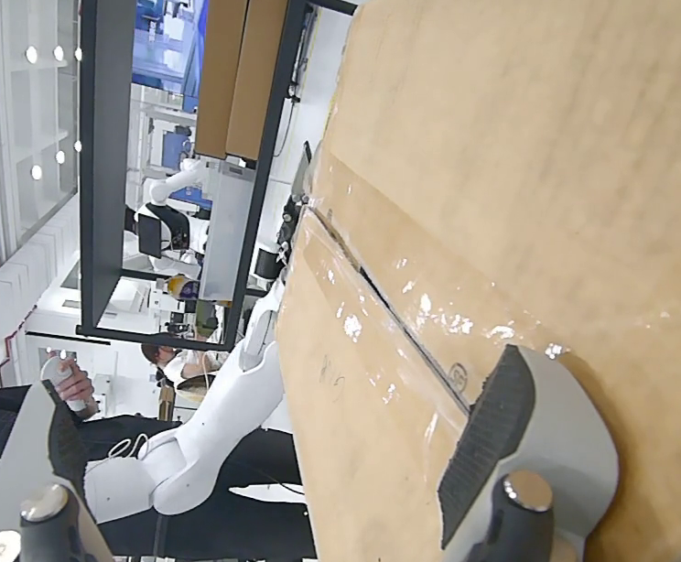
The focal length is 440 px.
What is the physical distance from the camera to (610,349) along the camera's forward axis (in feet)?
0.284

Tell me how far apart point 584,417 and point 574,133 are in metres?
0.062

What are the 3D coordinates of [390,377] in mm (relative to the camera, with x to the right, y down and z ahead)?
(19, 41, 178)

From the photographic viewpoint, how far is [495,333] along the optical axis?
121mm

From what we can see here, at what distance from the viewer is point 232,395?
1.894ft

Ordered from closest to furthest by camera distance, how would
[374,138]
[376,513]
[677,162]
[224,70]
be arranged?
[677,162]
[376,513]
[374,138]
[224,70]

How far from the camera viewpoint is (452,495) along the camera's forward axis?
8.6cm

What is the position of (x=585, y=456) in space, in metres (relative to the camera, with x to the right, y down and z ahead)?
(0.043, 0.031, 0.078)

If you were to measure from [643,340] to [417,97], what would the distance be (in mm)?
135

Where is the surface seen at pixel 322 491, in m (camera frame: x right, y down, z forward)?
(-0.010, 0.114, 0.225)

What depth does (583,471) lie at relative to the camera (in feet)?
0.252

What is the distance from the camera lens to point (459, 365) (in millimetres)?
134

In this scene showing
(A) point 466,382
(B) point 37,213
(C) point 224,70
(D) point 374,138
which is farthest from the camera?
(B) point 37,213

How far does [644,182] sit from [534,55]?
5.4 cm

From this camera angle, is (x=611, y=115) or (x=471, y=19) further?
(x=471, y=19)

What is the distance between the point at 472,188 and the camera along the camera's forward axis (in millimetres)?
141

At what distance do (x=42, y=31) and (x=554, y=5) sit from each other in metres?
6.474

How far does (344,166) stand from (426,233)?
116mm

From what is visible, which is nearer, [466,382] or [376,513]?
[466,382]

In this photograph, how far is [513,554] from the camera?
0.066 meters

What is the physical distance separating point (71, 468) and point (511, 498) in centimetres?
8.5

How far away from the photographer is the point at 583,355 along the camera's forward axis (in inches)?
3.64
